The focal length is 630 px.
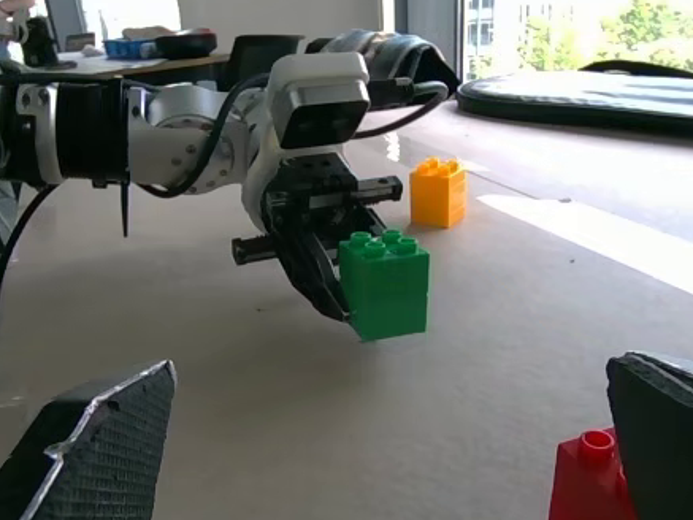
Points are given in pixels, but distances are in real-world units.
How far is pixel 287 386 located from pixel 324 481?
64 millimetres

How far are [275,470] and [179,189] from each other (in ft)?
0.799

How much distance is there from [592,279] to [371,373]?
15.6cm

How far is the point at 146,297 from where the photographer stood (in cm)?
36.9

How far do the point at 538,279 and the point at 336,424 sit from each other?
171 mm

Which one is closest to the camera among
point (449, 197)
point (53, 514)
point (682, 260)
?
point (53, 514)

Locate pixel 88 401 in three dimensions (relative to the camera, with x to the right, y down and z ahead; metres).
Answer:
(-0.032, 0.017, 0.075)

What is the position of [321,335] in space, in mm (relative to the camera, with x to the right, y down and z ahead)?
(-13, 38, 318)

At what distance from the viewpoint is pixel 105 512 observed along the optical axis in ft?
0.238

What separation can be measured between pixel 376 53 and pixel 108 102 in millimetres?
757

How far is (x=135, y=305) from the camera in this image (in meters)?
0.361

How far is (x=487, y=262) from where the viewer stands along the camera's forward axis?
39.2 centimetres

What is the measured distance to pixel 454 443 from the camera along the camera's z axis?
9.26 inches

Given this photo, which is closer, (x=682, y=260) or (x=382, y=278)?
(x=382, y=278)

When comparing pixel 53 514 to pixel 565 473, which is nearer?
pixel 53 514

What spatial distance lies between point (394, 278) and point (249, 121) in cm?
17.2

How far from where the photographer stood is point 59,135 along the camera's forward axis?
38.2 cm

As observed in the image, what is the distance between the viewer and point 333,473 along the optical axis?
223mm

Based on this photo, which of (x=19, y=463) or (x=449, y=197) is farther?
(x=449, y=197)

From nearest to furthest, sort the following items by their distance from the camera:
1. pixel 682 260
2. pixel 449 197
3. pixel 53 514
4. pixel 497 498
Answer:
pixel 53 514
pixel 497 498
pixel 682 260
pixel 449 197

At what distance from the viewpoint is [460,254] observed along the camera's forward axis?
1.330 ft

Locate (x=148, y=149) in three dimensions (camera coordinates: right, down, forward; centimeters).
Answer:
(-12.4, -6.9, 39.9)

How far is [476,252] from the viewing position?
40.7 cm
